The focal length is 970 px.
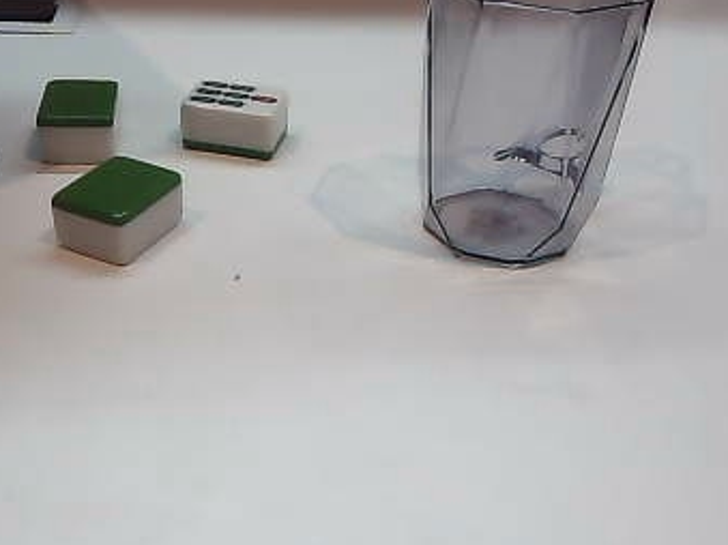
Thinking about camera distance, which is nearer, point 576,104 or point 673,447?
point 673,447

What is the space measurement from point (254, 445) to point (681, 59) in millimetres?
420

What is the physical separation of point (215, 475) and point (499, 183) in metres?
0.160

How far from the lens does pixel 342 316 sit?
1.162 ft

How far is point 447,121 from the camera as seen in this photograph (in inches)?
14.53

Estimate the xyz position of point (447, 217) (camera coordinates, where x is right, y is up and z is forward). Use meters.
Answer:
(0.033, 0.021, 0.392)

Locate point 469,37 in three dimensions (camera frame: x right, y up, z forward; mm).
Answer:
(35, 79, 344)

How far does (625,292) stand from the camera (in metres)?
0.382

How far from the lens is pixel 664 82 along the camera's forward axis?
568 millimetres

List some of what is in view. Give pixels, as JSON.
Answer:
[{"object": "faceted clear cup", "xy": [537, 106]}]

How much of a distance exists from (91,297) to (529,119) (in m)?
0.169

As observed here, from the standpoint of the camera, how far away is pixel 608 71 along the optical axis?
350 mm

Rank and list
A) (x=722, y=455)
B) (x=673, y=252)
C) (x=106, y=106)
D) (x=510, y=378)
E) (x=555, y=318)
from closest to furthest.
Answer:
1. (x=722, y=455)
2. (x=510, y=378)
3. (x=555, y=318)
4. (x=673, y=252)
5. (x=106, y=106)

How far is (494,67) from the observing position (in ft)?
1.132

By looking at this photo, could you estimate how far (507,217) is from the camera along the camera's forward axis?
382mm

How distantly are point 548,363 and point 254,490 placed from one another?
11.9 cm

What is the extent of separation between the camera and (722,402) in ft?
1.079

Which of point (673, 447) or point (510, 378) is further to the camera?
point (510, 378)
